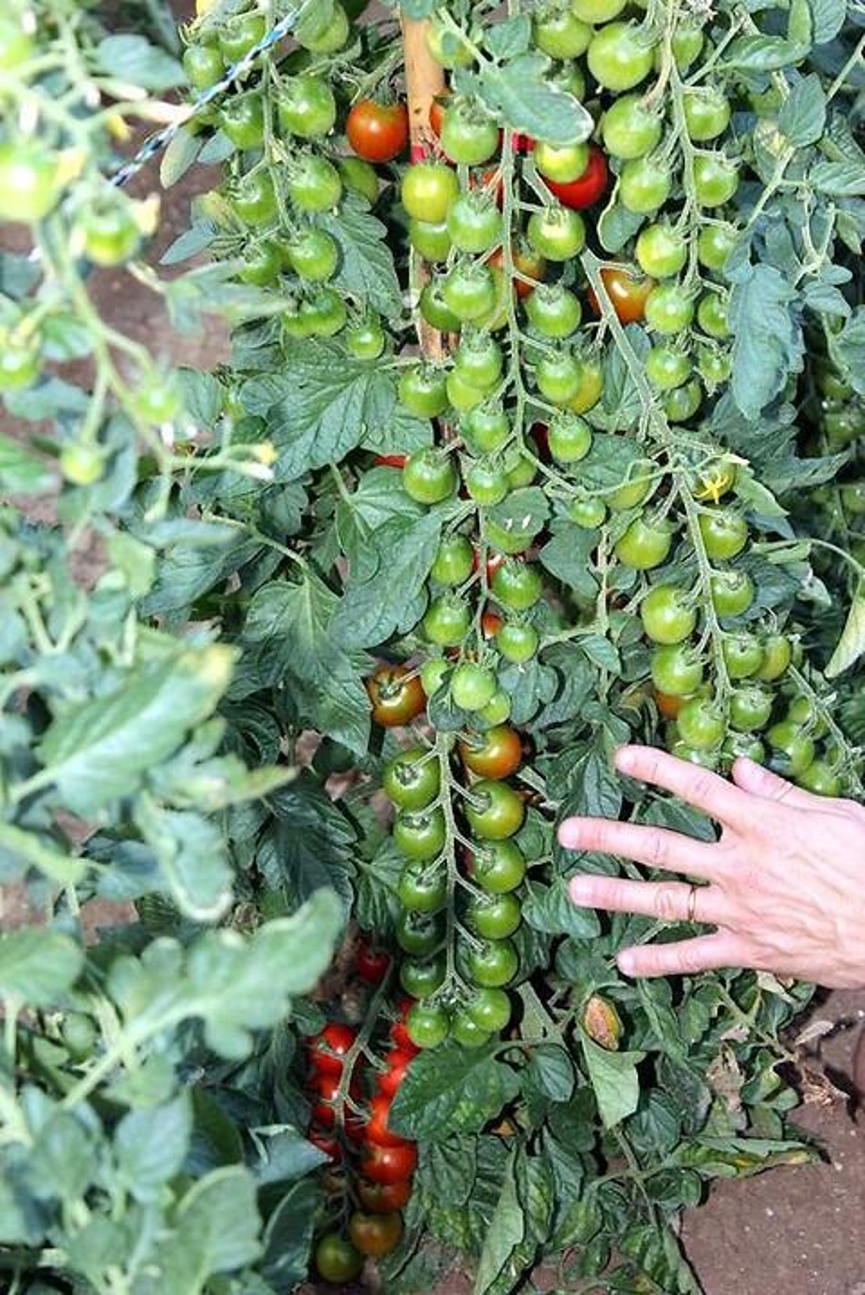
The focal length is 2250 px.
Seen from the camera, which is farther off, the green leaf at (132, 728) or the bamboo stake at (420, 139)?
the bamboo stake
